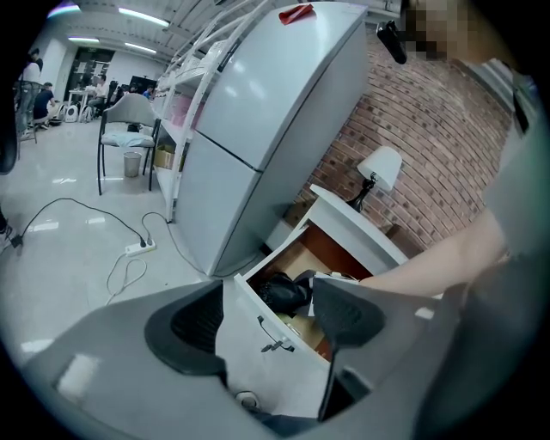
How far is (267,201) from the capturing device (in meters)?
0.60

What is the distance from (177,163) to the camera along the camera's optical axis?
633mm

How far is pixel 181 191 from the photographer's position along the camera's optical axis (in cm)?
69.5

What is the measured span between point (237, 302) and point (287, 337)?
618 millimetres

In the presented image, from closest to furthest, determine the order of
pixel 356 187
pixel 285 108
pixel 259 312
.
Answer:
pixel 259 312
pixel 285 108
pixel 356 187

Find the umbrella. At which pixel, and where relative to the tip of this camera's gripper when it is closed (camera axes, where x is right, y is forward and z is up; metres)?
(283, 292), offset (0.019, 0.182, -0.131)

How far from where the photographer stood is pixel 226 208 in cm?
48.3

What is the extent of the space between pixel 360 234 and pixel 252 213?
0.42m

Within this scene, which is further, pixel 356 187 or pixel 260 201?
pixel 356 187

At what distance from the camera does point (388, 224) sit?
0.65 meters

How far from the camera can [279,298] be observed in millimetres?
284

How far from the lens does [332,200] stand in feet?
0.95

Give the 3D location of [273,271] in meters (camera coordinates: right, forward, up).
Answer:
(0.004, 0.382, -0.168)

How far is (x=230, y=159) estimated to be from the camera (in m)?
0.43

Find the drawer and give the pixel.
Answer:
(263, 349)

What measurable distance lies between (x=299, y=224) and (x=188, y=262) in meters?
0.72

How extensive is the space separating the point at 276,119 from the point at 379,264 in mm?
490

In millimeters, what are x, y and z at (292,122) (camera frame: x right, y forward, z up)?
(64, 350, 300)

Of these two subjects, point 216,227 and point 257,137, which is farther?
point 216,227
